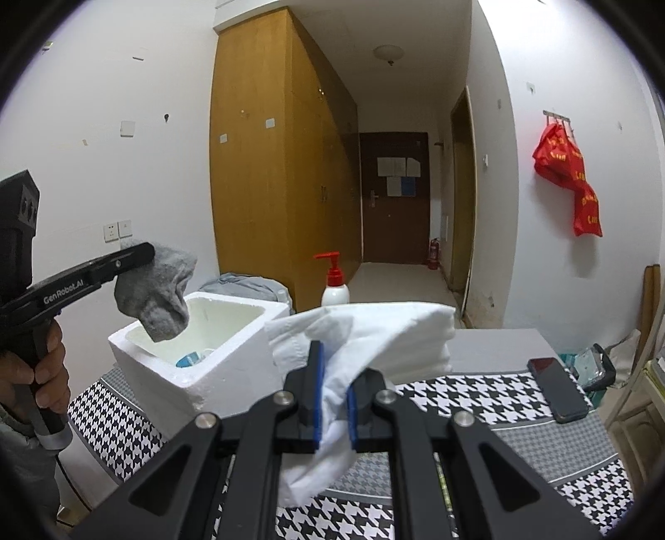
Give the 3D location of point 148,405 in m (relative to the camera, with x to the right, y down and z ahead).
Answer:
(-0.221, 0.146, 0.219)

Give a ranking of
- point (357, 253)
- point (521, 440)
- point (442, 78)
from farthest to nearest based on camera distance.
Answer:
point (357, 253), point (442, 78), point (521, 440)

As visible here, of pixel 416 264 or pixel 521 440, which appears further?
pixel 416 264

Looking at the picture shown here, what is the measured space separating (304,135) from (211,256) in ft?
3.476

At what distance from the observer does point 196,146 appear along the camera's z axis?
129.9 cm

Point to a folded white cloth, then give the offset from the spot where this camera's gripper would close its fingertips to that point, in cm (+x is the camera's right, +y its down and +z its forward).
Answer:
(366, 345), offset (1.2, -1.1, -2.9)

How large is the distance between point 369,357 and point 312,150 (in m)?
1.912

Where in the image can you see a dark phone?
(557, 389)

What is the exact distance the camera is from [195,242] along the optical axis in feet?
4.724

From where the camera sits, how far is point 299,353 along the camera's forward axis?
0.131 meters

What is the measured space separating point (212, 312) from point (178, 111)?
1.513 meters

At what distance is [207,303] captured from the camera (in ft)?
1.114

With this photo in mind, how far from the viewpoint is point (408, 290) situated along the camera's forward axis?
283.7 cm

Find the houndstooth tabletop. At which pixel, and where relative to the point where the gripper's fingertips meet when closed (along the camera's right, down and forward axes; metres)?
[478,395], offset (0.227, 0.140, 0.195)

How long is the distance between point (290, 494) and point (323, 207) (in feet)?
6.901

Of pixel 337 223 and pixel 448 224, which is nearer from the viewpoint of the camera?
pixel 337 223

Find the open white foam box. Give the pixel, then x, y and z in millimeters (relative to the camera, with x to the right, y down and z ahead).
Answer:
(195, 374), at (-110, 73, 173)

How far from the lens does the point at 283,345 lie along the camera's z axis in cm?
13.5

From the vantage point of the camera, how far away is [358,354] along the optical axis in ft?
0.321

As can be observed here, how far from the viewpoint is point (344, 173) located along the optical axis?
2659 millimetres

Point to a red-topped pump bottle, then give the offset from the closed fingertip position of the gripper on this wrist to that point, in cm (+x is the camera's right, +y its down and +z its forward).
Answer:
(335, 283), offset (0.2, -3.6, 27.1)

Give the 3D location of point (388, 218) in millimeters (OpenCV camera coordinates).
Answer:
(833, -970, 3706)
